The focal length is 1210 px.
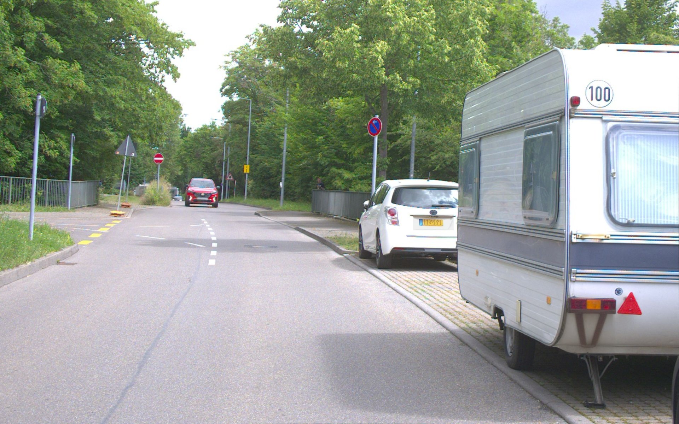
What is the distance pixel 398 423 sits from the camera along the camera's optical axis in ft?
26.5

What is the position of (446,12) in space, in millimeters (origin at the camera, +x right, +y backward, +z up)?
(2502, -27656, 4439)

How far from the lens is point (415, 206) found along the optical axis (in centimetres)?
2149

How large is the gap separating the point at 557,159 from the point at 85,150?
1683 inches

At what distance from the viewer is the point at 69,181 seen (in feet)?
147

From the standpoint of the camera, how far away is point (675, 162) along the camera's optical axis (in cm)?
797

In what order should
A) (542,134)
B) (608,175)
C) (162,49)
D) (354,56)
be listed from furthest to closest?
(162,49) → (354,56) → (542,134) → (608,175)

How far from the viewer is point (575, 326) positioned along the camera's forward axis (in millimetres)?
7902

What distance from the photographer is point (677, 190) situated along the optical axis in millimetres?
7910

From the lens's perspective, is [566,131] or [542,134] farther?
[542,134]

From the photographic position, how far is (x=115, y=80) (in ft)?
162

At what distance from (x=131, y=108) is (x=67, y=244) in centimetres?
2924

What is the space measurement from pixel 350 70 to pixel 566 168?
61.6 ft

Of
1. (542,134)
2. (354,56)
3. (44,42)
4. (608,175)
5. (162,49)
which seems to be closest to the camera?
(608,175)

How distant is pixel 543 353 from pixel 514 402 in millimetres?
1175

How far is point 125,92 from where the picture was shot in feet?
159

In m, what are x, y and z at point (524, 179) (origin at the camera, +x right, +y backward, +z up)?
(1.46, -9.43, 0.22)

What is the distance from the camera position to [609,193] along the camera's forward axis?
7.83m

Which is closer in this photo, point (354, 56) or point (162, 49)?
point (354, 56)

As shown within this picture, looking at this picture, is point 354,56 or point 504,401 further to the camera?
point 354,56

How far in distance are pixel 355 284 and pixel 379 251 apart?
554 cm

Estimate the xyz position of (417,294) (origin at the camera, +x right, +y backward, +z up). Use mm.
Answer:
(1119, -16948, -1207)

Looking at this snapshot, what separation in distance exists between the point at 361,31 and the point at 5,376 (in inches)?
686
